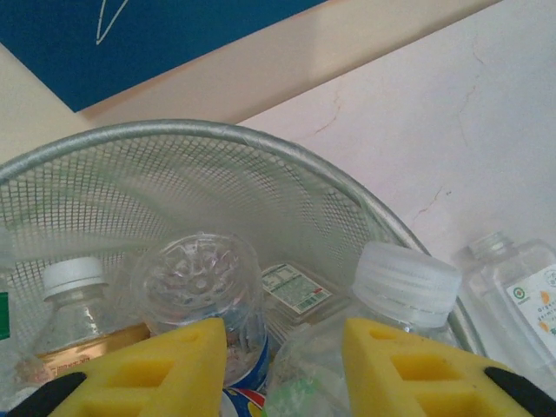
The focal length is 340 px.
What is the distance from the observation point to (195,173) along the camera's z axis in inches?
7.10

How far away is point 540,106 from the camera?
0.46 metres

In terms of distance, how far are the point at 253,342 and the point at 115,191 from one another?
0.355ft

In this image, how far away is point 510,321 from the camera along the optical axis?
1.089 feet

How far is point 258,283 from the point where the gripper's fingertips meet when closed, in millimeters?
75

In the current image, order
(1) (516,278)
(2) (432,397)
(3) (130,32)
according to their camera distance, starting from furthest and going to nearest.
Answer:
(1) (516,278) → (3) (130,32) → (2) (432,397)

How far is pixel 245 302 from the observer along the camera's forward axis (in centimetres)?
16.0

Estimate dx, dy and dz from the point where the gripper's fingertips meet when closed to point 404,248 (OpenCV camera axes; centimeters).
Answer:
(4.6, -2.0, 3.6)

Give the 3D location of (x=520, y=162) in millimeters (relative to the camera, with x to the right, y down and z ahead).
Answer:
(311, -58, 434)

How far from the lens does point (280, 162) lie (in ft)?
0.51

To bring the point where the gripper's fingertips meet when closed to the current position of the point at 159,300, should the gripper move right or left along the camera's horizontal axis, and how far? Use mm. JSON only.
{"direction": "left", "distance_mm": 59}

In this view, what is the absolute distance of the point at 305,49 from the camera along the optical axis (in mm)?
431

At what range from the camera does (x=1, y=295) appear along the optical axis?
13.6 centimetres

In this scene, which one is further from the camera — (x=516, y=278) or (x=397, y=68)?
(x=397, y=68)

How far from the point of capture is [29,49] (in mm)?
280

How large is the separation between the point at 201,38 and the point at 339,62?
217mm

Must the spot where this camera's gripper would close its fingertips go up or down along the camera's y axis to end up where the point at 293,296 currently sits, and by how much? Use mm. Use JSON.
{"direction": "down", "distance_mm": 22}

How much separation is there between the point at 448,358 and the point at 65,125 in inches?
16.13

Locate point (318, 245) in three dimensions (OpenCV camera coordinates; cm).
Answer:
(2.2, 2.1, 19.2)

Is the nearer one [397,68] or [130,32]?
[130,32]

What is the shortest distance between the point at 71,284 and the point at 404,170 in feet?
1.27

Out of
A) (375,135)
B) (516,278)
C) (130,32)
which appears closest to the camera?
(130,32)

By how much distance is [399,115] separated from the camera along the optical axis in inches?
18.48

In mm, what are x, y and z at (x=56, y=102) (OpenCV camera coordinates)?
(-218, -104, 332)

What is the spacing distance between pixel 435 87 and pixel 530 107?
4.97 inches

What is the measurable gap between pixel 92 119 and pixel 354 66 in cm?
36.6

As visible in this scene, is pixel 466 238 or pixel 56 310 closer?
pixel 56 310
